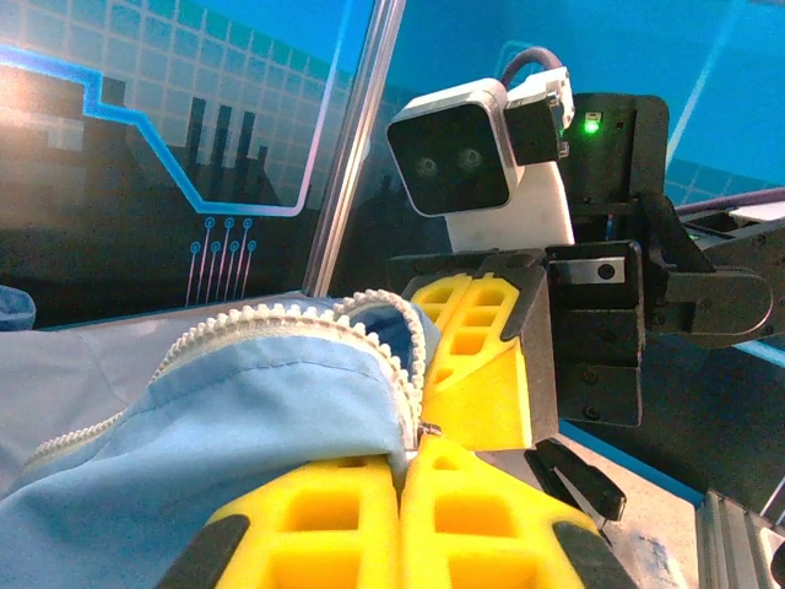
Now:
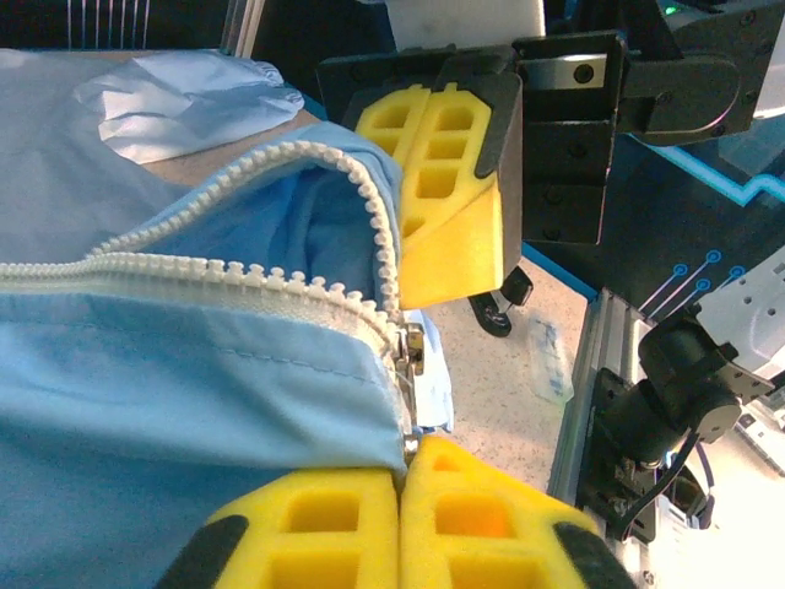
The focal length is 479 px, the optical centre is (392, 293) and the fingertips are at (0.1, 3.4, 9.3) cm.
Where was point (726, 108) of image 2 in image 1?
[765, 314]
